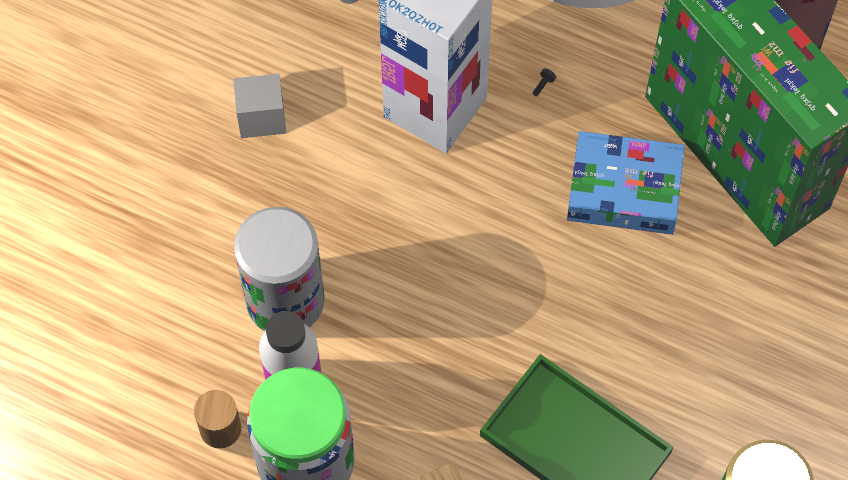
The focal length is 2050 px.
From the lens, the box located at (x=626, y=182) is about 1.73 m away.
The distance from the camera to the cylinder located at (x=217, y=418) is 1.63 m.
The spot at pixel (x=106, y=69) is at a depth of 1.81 m.
Measured point to point, the box located at (x=626, y=182) and the cylinder located at (x=217, y=418) are 0.40 m apart.
The range from the camera to the spot at pixel (x=304, y=454) is 1.54 m.
